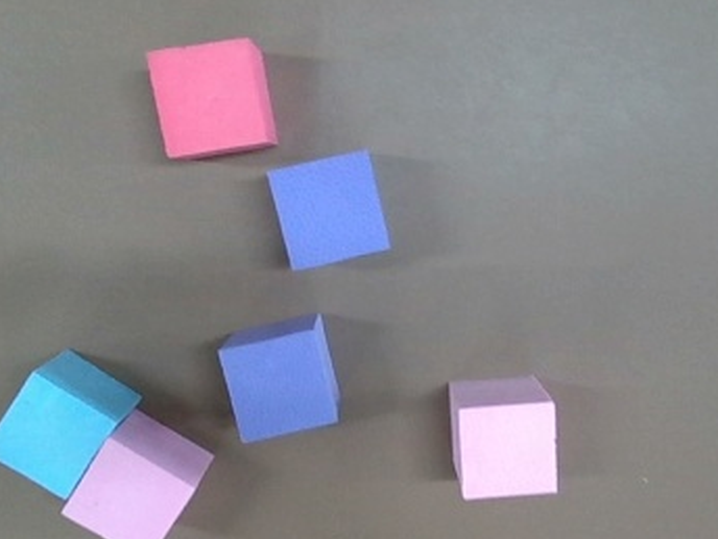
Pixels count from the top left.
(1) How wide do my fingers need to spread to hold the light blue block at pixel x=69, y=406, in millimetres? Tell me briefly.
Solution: I'd say 57mm.
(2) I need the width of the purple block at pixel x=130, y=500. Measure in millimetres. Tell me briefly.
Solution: About 62mm.
